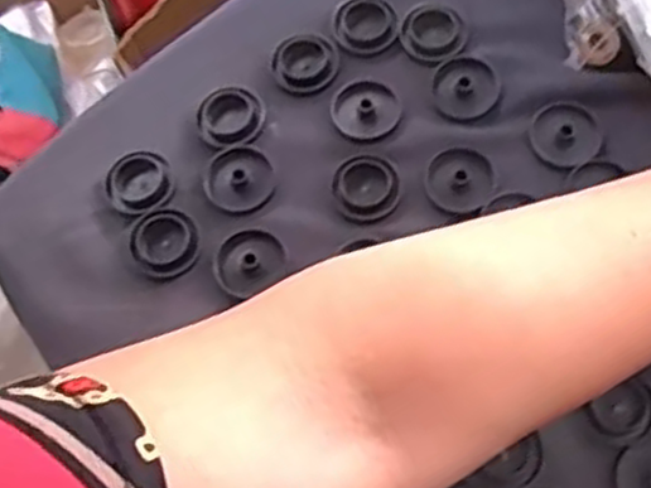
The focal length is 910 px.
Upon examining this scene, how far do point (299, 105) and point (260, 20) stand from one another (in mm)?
57

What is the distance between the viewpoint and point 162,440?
0.23 meters

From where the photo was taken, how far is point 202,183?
0.44 meters

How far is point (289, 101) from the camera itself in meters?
0.46

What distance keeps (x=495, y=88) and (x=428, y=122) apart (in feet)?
0.12

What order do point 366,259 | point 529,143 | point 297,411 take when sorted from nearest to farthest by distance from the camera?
point 297,411, point 366,259, point 529,143

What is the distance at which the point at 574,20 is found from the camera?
441 millimetres

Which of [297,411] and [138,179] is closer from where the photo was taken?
[297,411]

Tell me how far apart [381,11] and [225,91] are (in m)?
0.09

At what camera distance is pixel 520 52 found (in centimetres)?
45.2

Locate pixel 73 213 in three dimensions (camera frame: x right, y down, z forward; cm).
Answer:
(-11.8, -1.4, 43.6)

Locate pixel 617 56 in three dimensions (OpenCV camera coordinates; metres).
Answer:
(0.141, -0.091, 0.433)

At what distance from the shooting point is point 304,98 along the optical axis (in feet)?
1.49

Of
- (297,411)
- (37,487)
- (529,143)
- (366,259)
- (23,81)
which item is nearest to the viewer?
(37,487)

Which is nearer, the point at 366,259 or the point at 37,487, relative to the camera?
the point at 37,487

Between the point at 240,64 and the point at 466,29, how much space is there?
0.12 meters

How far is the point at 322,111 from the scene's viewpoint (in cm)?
45.1

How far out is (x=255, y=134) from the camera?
0.45 metres

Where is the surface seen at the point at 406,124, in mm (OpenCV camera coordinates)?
(40, -58, 440)

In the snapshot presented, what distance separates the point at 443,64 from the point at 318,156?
7.9 centimetres

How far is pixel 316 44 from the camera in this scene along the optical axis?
46.3 cm

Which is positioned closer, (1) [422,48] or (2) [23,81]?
(1) [422,48]

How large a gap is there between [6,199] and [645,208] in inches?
12.06
